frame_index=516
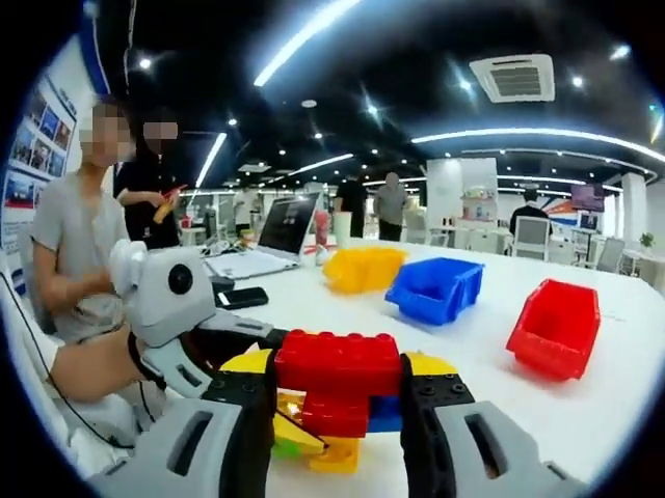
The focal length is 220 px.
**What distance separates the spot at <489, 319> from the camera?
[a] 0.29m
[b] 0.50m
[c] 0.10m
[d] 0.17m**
[a]

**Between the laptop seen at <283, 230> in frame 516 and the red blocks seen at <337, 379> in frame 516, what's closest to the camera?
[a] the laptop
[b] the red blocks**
[b]

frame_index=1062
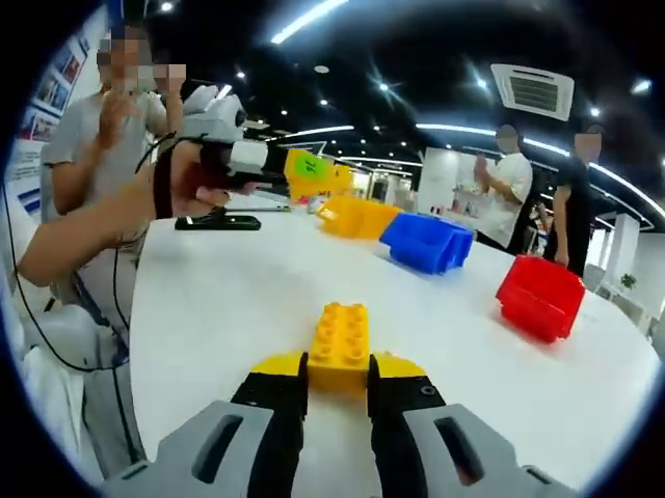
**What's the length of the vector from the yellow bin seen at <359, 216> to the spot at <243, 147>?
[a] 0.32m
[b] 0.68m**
[a]

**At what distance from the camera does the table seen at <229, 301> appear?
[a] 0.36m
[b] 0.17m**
[b]

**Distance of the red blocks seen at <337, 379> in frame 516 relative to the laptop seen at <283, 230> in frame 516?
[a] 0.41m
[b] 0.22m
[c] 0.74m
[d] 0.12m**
[c]

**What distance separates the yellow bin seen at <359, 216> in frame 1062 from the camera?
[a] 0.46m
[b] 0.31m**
[a]

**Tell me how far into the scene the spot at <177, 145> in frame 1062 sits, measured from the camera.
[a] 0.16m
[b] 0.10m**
[a]

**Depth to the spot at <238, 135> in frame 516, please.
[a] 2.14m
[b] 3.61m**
[b]

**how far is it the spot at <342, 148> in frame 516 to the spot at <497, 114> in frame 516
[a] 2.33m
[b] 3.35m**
[b]

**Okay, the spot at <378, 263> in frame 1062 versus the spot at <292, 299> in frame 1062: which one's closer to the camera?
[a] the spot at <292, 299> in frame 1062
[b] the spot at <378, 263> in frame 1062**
[a]

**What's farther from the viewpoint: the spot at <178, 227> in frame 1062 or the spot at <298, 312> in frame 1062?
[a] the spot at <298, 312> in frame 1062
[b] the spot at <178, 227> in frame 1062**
[b]

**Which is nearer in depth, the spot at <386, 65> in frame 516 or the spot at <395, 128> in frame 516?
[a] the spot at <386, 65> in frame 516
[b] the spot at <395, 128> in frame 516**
[a]

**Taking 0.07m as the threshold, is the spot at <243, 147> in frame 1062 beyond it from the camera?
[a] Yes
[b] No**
[a]

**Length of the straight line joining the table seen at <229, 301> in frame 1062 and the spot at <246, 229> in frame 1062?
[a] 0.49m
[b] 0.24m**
[b]

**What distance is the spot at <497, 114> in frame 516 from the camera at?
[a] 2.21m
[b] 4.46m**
[a]

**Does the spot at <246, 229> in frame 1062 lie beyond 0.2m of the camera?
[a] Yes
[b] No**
[a]

